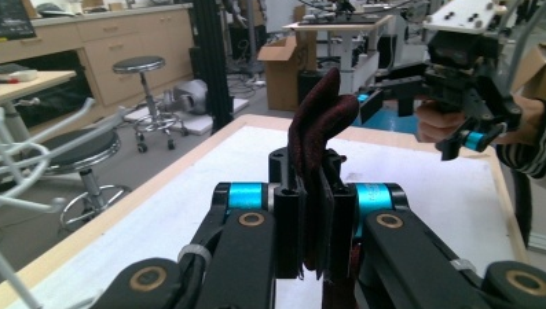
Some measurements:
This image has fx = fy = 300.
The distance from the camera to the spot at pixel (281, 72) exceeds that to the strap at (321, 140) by 2.32 m.
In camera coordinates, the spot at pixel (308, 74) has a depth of 2.32 m.
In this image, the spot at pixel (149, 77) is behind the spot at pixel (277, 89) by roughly 0.54 m.
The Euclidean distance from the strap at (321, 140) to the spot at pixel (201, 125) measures 2.29 m.
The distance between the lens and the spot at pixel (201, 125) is 2.31 m.
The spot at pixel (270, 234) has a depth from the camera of 0.07 m.
